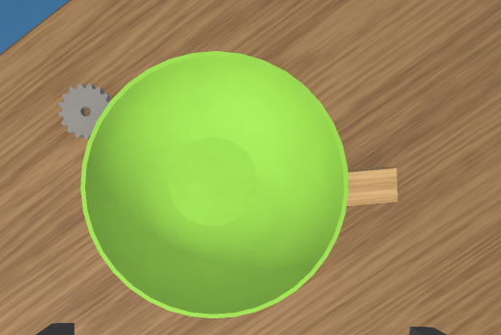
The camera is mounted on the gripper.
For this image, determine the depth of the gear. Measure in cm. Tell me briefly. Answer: Approximately 32.0 centimeters.
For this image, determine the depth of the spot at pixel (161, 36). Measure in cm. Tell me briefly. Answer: Approximately 32.4 centimeters.
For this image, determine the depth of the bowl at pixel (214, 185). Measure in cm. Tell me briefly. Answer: Approximately 33.4 centimeters.
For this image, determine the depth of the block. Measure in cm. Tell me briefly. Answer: Approximately 31.7 centimeters.
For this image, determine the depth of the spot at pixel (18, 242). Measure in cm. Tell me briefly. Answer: Approximately 34.3 centimeters.
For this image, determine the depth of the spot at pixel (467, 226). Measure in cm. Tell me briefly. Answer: Approximately 34.3 centimeters.
